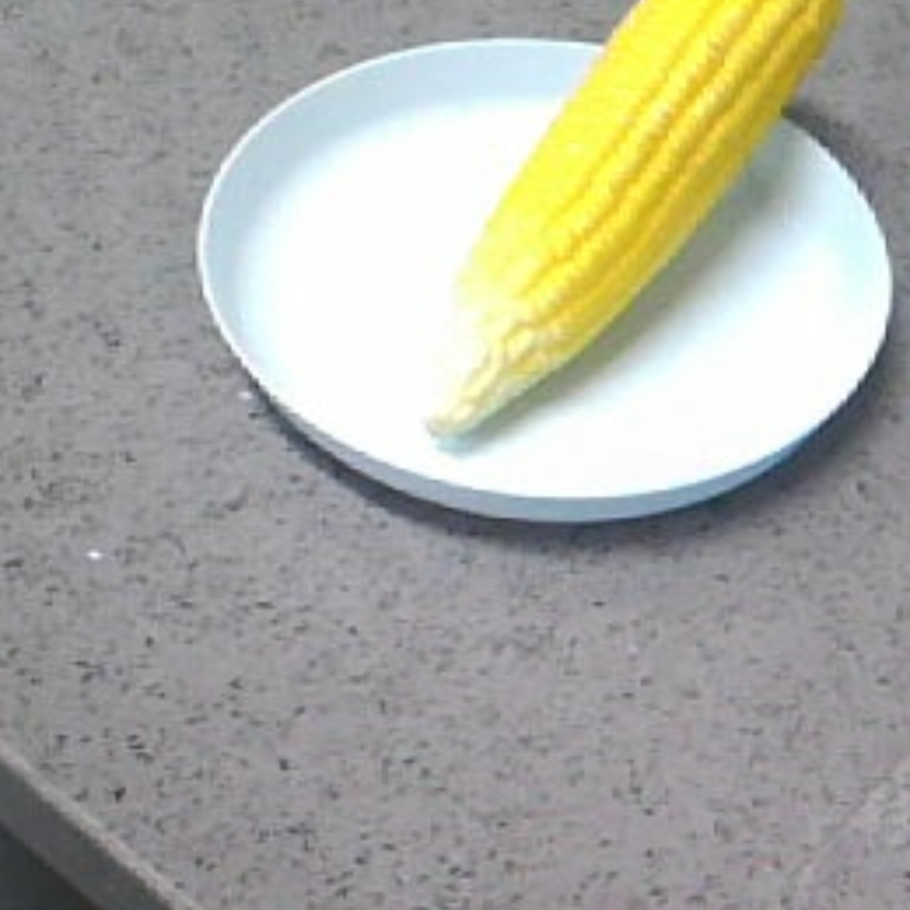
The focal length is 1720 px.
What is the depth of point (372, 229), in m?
0.487
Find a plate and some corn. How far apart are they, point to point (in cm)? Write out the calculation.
Plate: at (348, 204), depth ~ 49.0 cm
Corn: at (698, 71), depth ~ 45.4 cm
Difference across the image ~ 10.1 cm
Depth difference = 49.0 - 45.4 = 3.6 cm
Straight-line distance = sqrt(difference across the image**2 + depth difference**2) = sqrt(10.1**2 + 3.6**2) = 10.7 cm
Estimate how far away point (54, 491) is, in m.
0.421
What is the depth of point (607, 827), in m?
0.379
